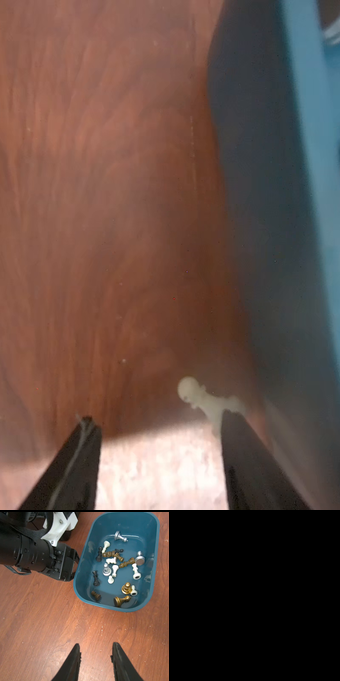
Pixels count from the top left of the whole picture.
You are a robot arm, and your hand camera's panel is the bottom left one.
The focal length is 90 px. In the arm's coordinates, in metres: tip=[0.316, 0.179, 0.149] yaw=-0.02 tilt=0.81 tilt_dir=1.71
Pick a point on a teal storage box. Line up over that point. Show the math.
Teal storage box: at (132, 544)
Spot straight below the gripper: (108, 638)
Error right in the image ~ 0.078 m
Error up in the image ~ 0.248 m
Image right, in the arm's axes = (cos(yaw), sin(yaw)) = (cos(-0.02), sin(-0.02)) = (1.000, -0.020)
Image up, in the arm's axes = (-sin(yaw), cos(yaw)) = (0.020, 1.000)
Move = error right * image right + error up * image up = 0.078 * (1.000, -0.020) + 0.248 * (0.020, 1.000) = (0.083, 0.246) m
Target = tip + move = (0.316, 0.179) + (0.083, 0.246) = (0.399, 0.425) m
Distance to move = sqrt(0.083**2 + 0.246**2) = 0.260 m
Already lined up (within 0.02 m)? 0.260 >= 0.02, so no
